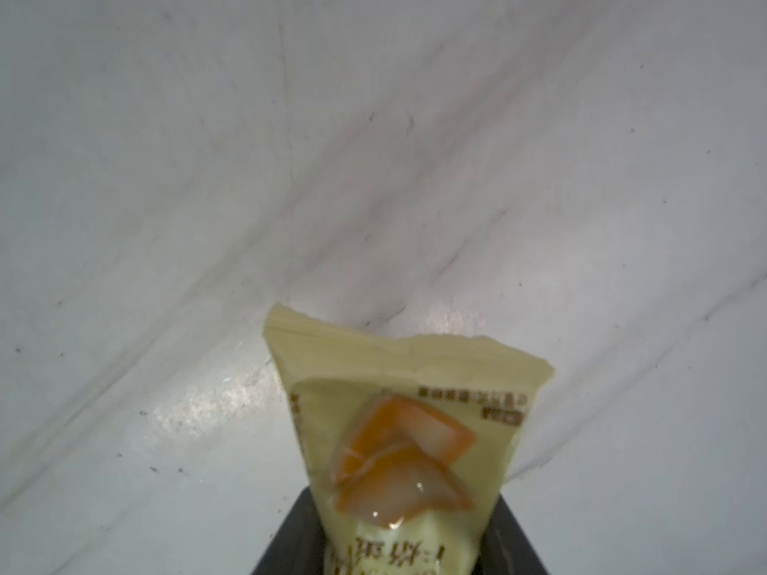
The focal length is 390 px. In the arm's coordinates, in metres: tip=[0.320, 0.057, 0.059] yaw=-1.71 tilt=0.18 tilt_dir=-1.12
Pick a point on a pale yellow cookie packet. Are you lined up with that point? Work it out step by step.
Pale yellow cookie packet: at (393, 527)
Going straight down, the gripper lands at: (406, 508)
Error right in the picture ~ -0.006 m
Error up in the picture ~ 0.018 m (measured parallel to the ground, though from here the point appears below the landing spot)
Picture right, in the arm's axes = (cos(yaw), sin(yaw)) = (cos(-1.71), sin(-1.71)) = (-0.139, -0.990)
Picture up, in the arm's axes = (-sin(yaw), cos(yaw)) = (0.990, -0.139)
Move = error right * picture right + error up * picture up = -0.006 * (-0.139, -0.990) + 0.018 * (0.990, -0.139) = (0.019, 0.003) m
Goal = tip + move = (0.320, 0.057) + (0.019, 0.003) = (0.339, 0.060) m
Length of the move = sqrt(0.019**2 + 0.003**2) = 0.019 m
Lined up (within 0.02 m)? 0.019 < 0.02, so yes
